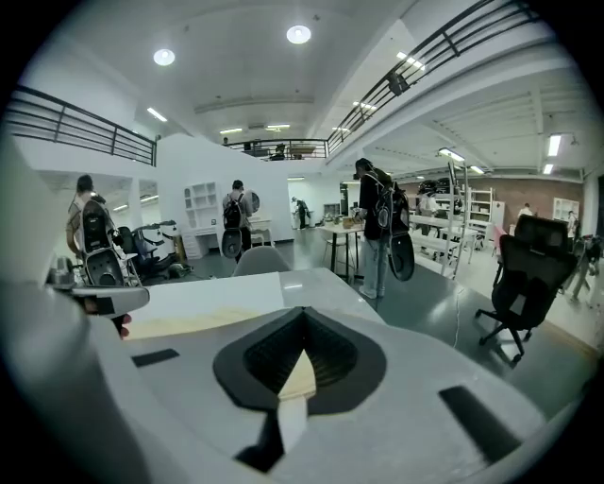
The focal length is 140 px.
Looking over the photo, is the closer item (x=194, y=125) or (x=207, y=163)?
(x=207, y=163)

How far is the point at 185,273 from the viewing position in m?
2.307

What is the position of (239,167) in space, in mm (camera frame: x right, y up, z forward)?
(-1756, 1909, 3509)

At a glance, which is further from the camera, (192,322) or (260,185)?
(260,185)

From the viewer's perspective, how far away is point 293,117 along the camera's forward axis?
629.0cm

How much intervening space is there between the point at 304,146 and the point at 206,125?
5.718 metres

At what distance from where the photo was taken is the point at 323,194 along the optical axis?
604.9 cm

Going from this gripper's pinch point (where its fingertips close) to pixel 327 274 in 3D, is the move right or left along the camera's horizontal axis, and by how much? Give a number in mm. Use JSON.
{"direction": "right", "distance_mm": 116}

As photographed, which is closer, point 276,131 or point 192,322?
point 192,322

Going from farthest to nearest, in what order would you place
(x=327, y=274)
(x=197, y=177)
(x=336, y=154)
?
(x=336, y=154) → (x=197, y=177) → (x=327, y=274)

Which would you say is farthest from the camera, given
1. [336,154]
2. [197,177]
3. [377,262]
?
[336,154]

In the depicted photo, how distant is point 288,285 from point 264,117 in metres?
8.681

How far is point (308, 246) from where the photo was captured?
3.716 metres

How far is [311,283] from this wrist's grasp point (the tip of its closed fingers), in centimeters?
49.2

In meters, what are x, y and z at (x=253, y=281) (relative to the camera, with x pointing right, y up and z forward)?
(-0.227, -0.200, 0.617)

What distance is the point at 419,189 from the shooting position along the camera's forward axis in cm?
187.7

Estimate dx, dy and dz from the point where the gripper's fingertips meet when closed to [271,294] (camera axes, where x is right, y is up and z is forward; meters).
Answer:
(-0.115, -0.165, 0.410)

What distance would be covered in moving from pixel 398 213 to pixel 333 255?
1.065 meters

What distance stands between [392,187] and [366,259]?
29.27 inches

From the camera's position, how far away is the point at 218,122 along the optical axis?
5.673 m

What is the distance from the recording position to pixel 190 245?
309.9 cm

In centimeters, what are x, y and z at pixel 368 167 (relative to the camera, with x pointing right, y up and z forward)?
(64.9, 69.2, 127.0)

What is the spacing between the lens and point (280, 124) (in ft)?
22.258

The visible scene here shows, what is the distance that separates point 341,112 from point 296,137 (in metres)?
3.680

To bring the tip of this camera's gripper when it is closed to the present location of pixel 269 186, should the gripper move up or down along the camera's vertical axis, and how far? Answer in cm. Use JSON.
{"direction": "up", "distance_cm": 146.8}

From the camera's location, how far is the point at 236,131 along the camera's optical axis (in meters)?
6.838

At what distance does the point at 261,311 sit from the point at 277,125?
9.199 meters
